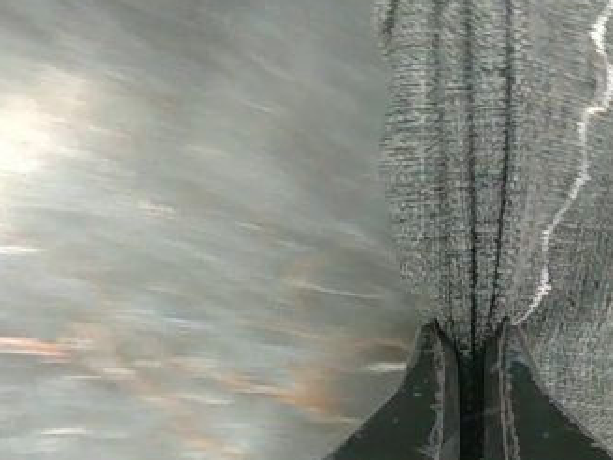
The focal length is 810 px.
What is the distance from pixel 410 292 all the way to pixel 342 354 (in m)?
0.02

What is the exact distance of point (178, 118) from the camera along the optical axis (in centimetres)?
16.7

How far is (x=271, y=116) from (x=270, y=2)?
22 mm

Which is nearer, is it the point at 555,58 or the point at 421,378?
the point at 421,378

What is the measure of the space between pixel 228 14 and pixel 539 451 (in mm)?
112

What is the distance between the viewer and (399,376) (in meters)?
0.17

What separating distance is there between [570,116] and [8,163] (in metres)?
0.11

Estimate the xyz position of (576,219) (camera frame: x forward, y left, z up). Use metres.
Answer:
(0.157, -0.054, 0.002)

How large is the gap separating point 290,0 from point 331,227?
0.04m

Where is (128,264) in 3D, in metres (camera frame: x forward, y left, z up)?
(0.171, 0.034, -0.007)

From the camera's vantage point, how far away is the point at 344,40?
0.542 feet

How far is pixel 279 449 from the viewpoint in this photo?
17.5cm

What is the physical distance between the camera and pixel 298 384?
0.568ft

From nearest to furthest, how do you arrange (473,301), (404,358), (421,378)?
(421,378)
(473,301)
(404,358)

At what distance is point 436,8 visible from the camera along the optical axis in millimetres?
153

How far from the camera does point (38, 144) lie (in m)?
0.17

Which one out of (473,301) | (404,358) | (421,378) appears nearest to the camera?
(421,378)

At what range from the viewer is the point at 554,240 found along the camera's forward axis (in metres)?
0.16

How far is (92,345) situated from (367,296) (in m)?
0.06

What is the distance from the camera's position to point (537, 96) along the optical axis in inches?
5.99

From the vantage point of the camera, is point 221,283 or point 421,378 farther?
point 221,283

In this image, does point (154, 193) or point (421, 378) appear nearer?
point (421, 378)

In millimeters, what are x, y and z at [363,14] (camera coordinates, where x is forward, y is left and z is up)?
(165, -12, 43)
